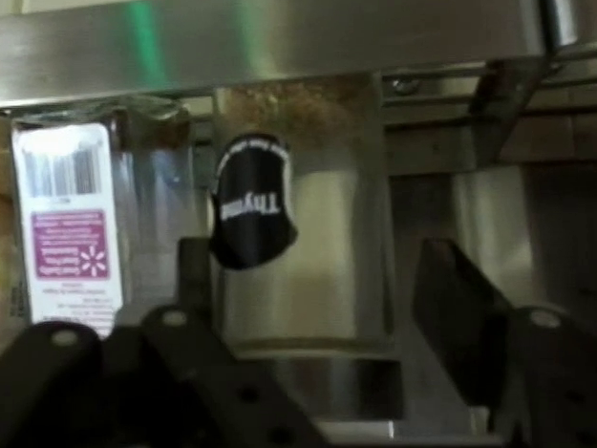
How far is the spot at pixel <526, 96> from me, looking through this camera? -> 0.181 m
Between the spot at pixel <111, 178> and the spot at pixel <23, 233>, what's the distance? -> 0.030 m
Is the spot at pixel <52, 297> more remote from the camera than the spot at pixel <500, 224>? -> Nope
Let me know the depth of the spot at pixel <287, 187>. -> 0.161 m
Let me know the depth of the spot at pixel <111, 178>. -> 0.180 m
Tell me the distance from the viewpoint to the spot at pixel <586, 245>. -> 0.231 m
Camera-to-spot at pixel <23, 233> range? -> 0.183 m
